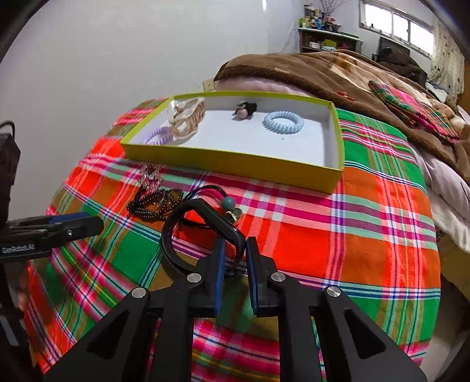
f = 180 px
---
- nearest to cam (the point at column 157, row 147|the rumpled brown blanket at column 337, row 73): the point at column 157, row 147
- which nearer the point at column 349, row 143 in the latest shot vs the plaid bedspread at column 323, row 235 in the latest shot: the plaid bedspread at column 323, row 235 in the latest shot
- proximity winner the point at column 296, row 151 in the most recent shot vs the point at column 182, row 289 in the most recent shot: the point at column 182, row 289 in the most recent shot
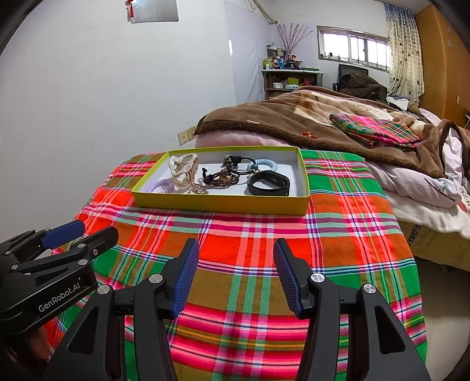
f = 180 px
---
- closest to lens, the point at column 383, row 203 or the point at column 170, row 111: the point at column 383, row 203
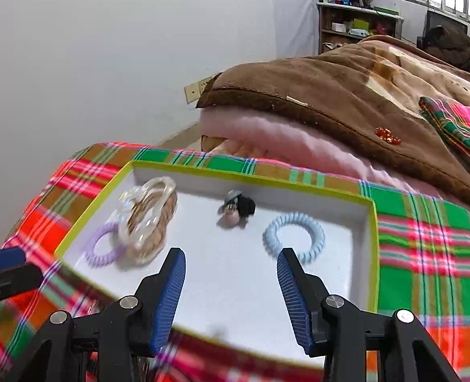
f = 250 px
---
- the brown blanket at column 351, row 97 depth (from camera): 428 mm
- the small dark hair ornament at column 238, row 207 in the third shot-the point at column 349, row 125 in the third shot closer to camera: the small dark hair ornament at column 238, row 207 in the third shot
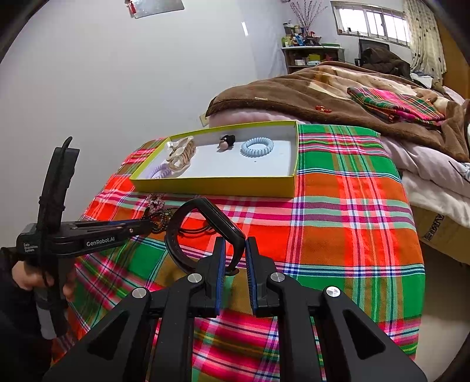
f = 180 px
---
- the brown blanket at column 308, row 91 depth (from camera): 512 mm
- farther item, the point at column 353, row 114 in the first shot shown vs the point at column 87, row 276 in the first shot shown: the point at column 353, row 114 in the first shot shown
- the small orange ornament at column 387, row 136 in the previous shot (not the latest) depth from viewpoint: 380 mm
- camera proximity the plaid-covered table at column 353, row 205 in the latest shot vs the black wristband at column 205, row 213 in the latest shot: the black wristband
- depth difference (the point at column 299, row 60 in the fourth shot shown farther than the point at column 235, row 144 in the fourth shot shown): 1345 mm
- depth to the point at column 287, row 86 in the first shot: 367 mm
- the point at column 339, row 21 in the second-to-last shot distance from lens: 1669 mm
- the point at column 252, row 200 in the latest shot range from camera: 221 mm
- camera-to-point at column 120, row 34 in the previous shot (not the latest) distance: 733 mm
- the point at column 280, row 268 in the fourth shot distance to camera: 151 mm
